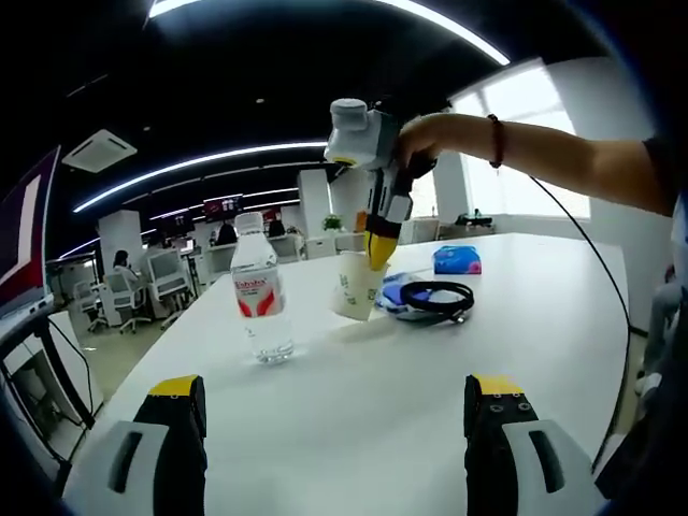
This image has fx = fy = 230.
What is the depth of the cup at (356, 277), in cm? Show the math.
True size ≈ 9.1 cm
Edge pixels: (342, 315), (365, 256)
Size in the image = √((365 − 342)² + (315 − 256)²) = 63 px
Distance = focal length × true size ÷ size in the image = 230 × 9.1 ÷ 63 = 33.2 cm
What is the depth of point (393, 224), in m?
0.283
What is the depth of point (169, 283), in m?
2.343
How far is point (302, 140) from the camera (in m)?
3.744
